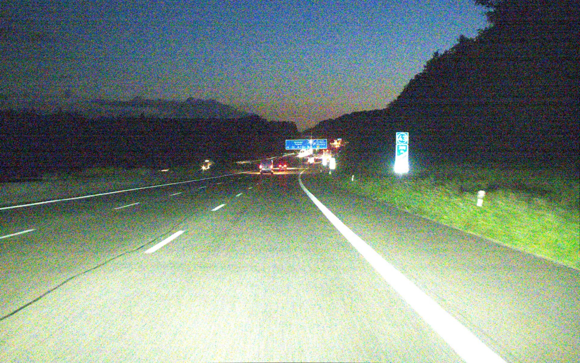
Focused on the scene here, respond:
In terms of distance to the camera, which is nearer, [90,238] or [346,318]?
[346,318]

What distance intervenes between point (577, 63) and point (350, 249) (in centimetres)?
3136

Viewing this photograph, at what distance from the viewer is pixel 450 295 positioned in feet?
41.7

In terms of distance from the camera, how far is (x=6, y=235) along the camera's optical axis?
22.6 metres

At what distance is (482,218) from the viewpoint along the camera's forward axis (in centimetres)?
2528

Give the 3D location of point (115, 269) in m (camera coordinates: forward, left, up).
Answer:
(15.61, 2.60, -1.37)

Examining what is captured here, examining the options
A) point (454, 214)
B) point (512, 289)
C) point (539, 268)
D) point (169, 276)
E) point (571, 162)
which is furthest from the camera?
point (571, 162)

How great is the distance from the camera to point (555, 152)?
36153 millimetres

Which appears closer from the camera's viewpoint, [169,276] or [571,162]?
[169,276]

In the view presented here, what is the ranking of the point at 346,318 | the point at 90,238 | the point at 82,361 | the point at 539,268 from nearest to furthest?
1. the point at 82,361
2. the point at 346,318
3. the point at 539,268
4. the point at 90,238

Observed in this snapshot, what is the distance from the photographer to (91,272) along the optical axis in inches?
594

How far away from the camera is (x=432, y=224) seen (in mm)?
28736

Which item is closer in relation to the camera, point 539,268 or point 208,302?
point 208,302

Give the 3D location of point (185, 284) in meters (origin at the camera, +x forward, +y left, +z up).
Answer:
(13.68, 1.36, -1.40)

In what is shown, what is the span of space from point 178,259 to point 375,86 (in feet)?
134

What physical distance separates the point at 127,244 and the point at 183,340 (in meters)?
11.5

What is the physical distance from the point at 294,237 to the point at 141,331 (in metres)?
13.4

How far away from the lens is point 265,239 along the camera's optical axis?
2244 centimetres

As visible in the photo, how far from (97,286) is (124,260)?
3.67 meters

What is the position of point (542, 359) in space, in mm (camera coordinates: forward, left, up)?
(8567, -2102, -1490)

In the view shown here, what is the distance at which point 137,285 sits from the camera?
13.5 metres

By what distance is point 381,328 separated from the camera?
10.2 meters

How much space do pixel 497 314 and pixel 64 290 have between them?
5348 millimetres
